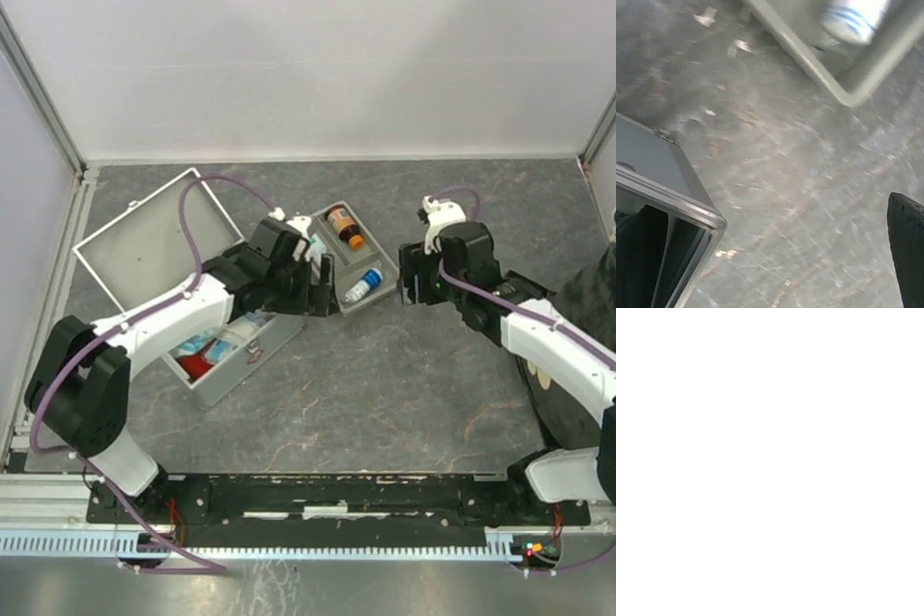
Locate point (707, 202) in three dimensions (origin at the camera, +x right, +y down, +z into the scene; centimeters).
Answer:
(-2.1, 1.7, 13.8)

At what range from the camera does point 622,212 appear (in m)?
0.128

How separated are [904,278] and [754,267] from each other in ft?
0.510

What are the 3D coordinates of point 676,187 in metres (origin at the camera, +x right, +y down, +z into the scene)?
(-0.032, 0.011, 0.137)

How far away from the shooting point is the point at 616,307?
100 mm

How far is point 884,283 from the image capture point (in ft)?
1.001

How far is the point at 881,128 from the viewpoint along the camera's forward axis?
27.1cm

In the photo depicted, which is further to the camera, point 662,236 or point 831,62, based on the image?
point 831,62

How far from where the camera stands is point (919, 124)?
281 mm

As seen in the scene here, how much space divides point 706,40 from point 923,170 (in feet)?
0.594

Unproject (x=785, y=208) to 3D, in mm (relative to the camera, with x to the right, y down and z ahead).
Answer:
(10, 35, 261)

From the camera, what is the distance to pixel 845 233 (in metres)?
0.281

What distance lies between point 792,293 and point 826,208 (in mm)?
65

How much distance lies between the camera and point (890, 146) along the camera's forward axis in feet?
0.908

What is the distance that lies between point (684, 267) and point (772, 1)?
15.9 centimetres

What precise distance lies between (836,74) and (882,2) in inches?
1.82

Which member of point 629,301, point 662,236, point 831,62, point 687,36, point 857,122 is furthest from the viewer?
point 857,122

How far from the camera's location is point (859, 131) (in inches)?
10.44

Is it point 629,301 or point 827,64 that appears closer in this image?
point 629,301

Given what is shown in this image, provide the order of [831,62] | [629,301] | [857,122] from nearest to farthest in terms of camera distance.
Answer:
1. [629,301]
2. [831,62]
3. [857,122]

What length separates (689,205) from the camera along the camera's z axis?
0.424ft

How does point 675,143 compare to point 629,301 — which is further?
point 675,143
